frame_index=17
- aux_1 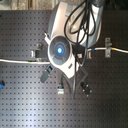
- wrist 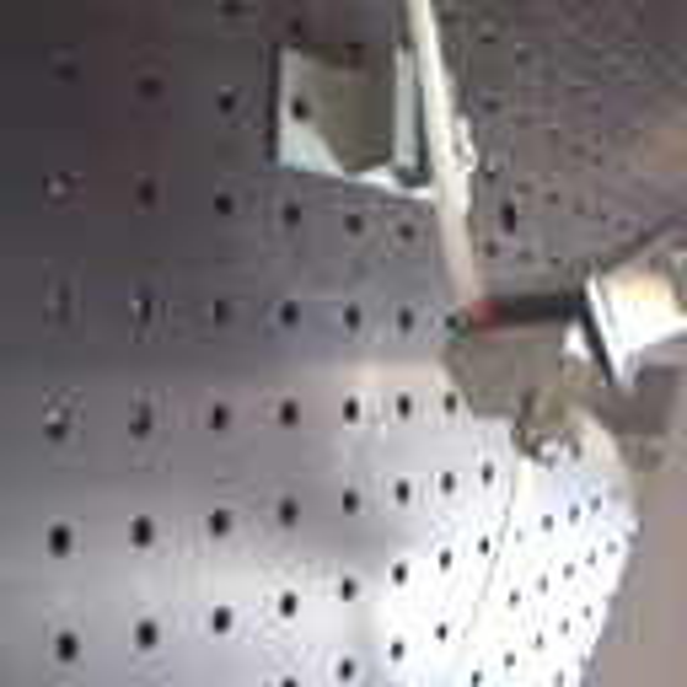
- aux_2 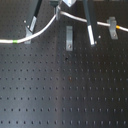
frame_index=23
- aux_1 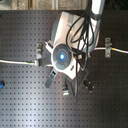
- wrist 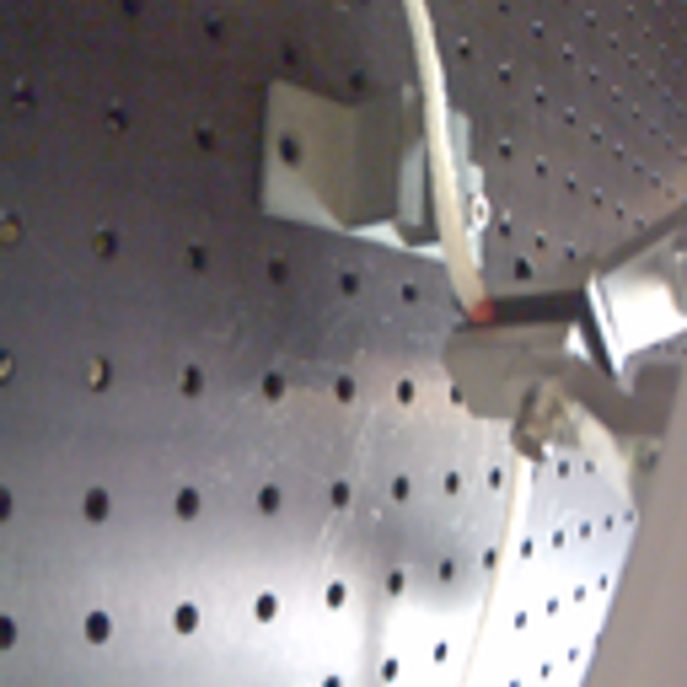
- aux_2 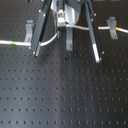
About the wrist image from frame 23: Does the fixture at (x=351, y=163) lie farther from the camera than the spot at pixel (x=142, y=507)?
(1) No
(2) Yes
2

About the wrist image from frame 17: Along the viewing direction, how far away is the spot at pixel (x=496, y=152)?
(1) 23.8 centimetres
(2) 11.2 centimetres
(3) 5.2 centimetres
1

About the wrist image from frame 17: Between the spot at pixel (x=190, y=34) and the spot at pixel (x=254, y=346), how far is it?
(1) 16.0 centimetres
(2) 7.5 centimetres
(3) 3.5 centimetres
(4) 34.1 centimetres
2

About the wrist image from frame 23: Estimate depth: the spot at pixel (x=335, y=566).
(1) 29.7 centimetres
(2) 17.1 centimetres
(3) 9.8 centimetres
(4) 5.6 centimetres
2

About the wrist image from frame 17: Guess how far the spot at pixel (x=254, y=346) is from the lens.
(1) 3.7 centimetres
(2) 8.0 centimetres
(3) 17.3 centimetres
3

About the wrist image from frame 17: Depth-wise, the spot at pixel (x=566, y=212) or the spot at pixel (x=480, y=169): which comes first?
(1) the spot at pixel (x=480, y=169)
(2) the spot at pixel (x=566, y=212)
1

